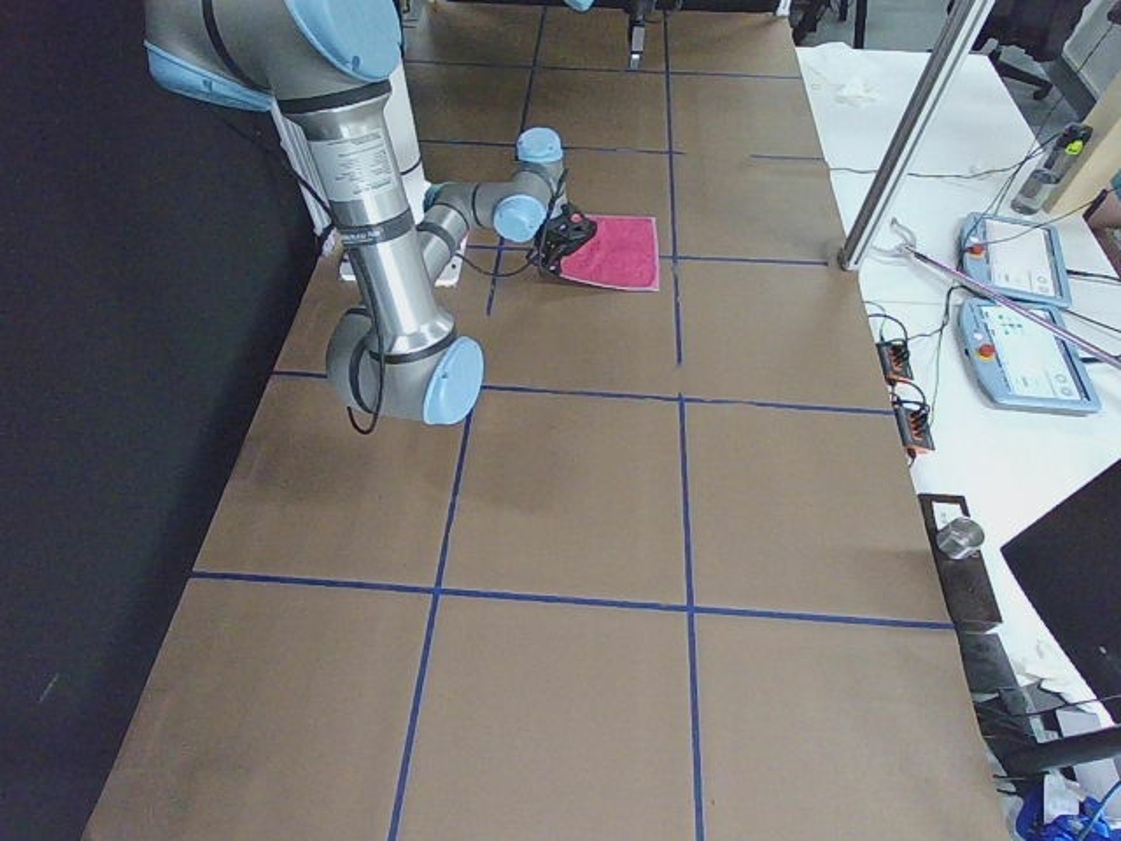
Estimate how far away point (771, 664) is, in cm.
95.6
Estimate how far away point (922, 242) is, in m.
1.637
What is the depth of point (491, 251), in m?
1.470
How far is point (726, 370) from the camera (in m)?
1.278
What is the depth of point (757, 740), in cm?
90.1
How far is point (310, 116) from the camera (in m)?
0.631
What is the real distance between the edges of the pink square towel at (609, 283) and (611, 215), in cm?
20.8
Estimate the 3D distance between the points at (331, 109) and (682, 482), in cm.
78.7
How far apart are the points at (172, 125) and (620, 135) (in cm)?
110.0
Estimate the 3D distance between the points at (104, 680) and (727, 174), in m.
1.649
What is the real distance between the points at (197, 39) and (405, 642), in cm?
80.0
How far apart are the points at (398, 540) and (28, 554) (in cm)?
47.6
